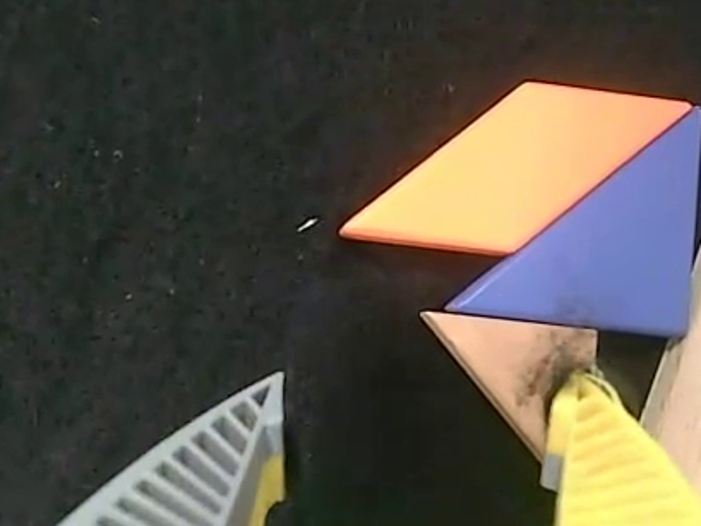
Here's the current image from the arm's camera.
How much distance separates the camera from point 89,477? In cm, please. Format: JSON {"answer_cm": 14.8}
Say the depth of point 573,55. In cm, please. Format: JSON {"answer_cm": 16.2}
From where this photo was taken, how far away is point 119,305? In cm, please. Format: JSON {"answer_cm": 15.1}
